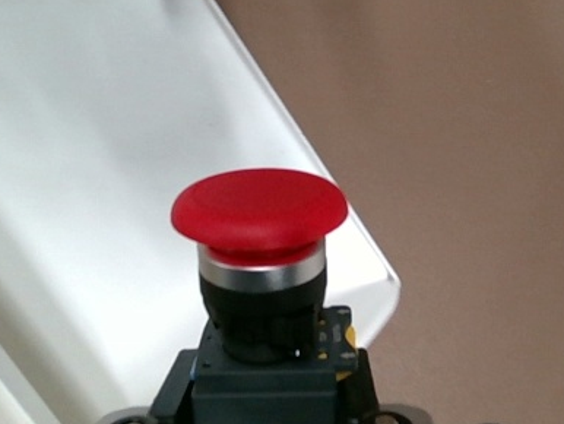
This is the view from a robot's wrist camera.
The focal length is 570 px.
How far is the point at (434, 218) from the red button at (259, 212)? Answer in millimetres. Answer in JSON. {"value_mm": 313}
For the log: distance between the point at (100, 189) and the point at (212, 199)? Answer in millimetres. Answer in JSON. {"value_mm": 274}
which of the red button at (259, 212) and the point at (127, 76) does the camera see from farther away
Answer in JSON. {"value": "point at (127, 76)"}
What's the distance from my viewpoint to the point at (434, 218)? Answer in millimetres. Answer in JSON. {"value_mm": 416}
